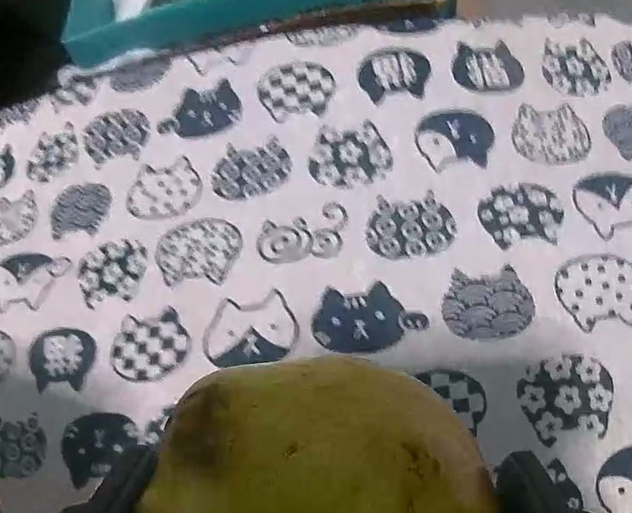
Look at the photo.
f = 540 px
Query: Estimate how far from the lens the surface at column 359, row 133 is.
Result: It's about 27.3 cm away.
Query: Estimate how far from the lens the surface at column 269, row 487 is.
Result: It's about 8.0 cm away.
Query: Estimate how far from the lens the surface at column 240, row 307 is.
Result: It's about 24.3 cm away.
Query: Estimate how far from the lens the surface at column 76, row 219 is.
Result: It's about 28.2 cm away.
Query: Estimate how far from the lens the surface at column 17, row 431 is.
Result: It's about 22.5 cm away.
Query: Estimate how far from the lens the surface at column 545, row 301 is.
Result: It's about 21.8 cm away.
